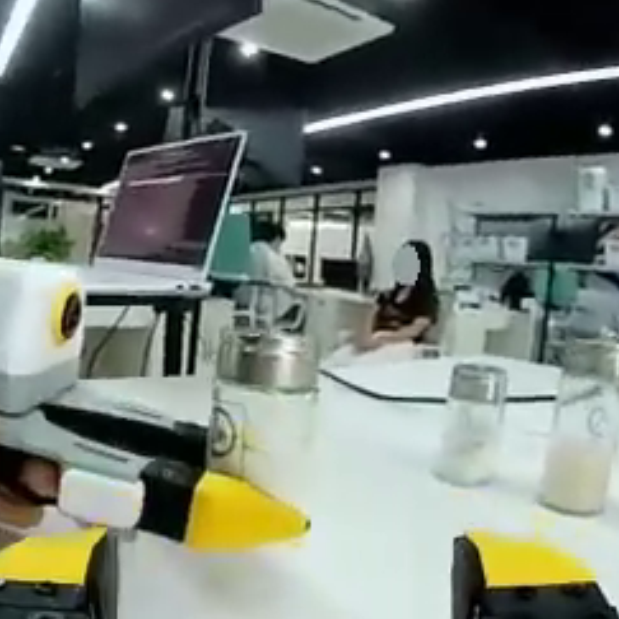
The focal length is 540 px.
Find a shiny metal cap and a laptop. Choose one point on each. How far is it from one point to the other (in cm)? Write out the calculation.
Shiny metal cap: at (253, 360), depth ≈ 21.7 cm
Laptop: at (156, 245), depth ≈ 84.4 cm
Gap in the image plane ≈ 22.2 cm
Depth gap = 84.4 − 21.7 = 62.7 cm
Distance = √(gap in the image plane² + depth gap²) = √(22.2² + 62.7²) = 66.5 cm
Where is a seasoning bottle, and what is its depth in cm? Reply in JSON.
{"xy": [592, 393], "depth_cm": 30.4}
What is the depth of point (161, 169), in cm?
90.0
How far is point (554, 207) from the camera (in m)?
5.032
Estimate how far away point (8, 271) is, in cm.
19.4
